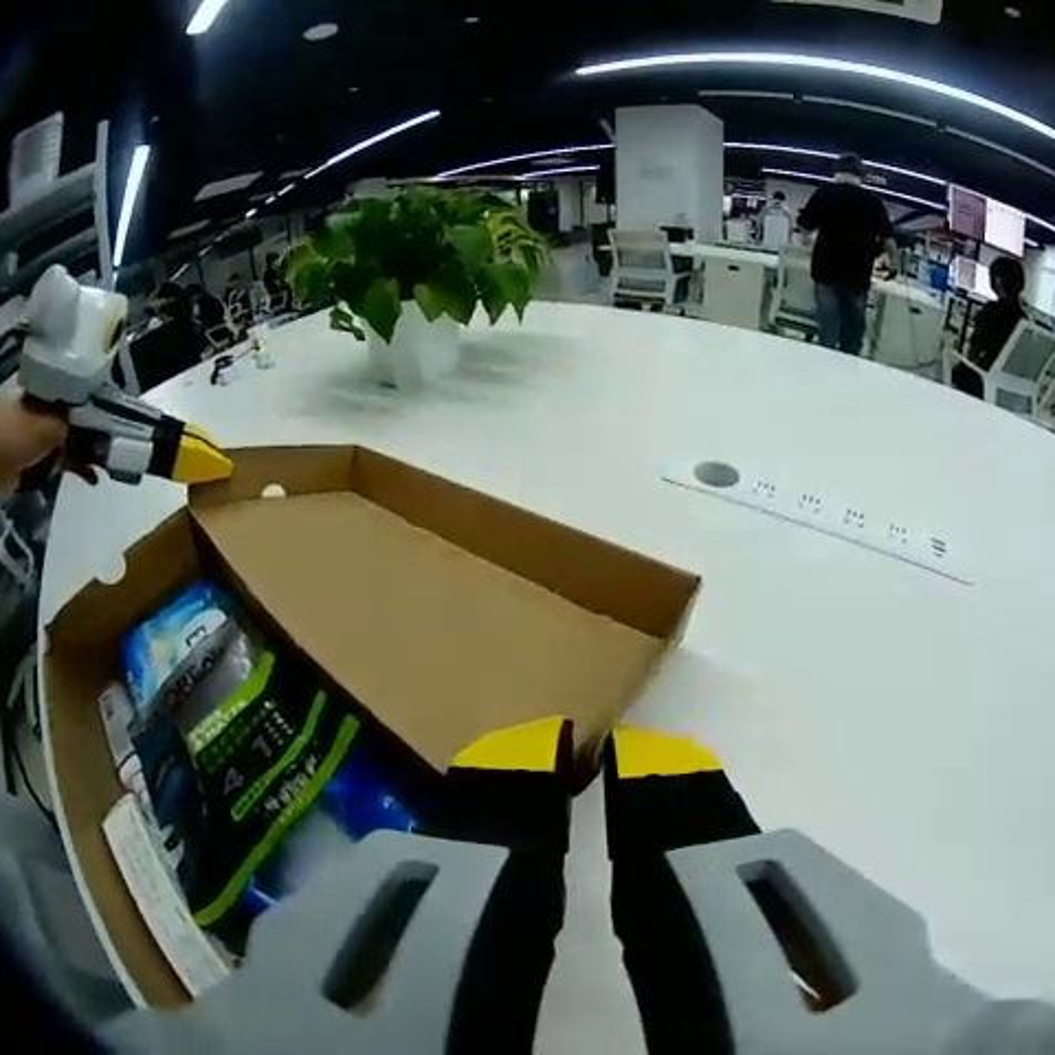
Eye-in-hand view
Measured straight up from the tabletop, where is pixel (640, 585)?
Roughly 1.4 inches
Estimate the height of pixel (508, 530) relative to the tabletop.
Roughly 1.5 inches
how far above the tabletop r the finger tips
Roughly 3.6 inches
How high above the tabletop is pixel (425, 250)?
Roughly 7.6 inches
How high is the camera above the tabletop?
Roughly 8.4 inches
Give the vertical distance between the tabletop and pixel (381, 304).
Roughly 5.5 inches
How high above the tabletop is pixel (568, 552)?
Roughly 1.6 inches
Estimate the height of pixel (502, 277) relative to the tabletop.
Roughly 5.6 inches
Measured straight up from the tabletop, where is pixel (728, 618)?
Roughly 0.0 inches
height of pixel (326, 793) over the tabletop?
Roughly 2.6 inches
